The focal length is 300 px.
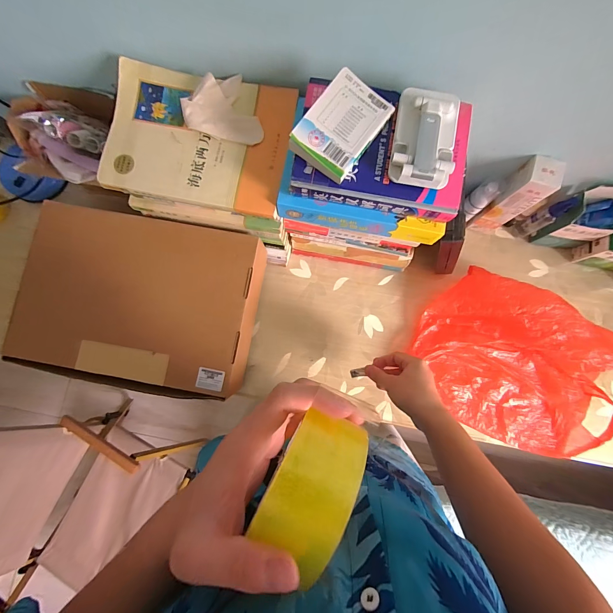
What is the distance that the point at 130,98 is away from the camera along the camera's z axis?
0.399 metres

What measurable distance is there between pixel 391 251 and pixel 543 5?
2.877ft

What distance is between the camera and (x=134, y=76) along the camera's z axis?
0.395m

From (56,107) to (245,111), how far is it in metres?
0.370

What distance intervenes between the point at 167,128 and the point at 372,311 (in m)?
0.434

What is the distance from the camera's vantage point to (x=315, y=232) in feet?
1.605

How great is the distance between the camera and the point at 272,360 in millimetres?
573

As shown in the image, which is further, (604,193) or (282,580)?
(604,193)

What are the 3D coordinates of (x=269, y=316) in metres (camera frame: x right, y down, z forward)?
(-0.071, 0.020, 0.585)

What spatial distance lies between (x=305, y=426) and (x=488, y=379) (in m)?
0.512

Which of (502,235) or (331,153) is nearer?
(331,153)

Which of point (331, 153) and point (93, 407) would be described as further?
point (93, 407)

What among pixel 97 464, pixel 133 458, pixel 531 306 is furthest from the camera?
pixel 97 464

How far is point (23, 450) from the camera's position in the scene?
2.615 feet

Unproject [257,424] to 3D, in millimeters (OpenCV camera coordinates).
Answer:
(-31, 74, 191)

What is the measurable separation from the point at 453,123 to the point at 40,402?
1.640 meters

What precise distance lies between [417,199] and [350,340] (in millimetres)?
309

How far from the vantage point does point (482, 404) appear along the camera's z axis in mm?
559

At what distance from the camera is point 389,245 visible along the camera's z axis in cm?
49.2

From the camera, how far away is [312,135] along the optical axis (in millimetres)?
324

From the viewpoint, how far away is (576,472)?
3.212 ft

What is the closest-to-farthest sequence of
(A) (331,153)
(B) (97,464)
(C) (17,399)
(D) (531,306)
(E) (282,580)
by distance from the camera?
(E) (282,580), (A) (331,153), (D) (531,306), (B) (97,464), (C) (17,399)

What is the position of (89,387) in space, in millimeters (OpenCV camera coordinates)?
(-949, 353, 1331)
